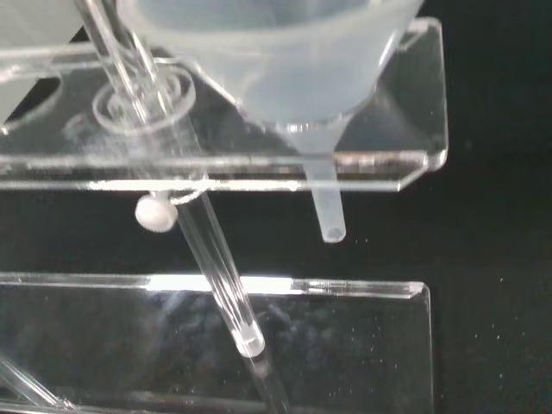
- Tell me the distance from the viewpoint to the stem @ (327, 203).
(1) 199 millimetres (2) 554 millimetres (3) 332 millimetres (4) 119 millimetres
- (1)
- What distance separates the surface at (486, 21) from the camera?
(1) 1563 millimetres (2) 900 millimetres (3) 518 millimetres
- (3)
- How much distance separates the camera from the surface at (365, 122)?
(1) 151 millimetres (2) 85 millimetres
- (1)
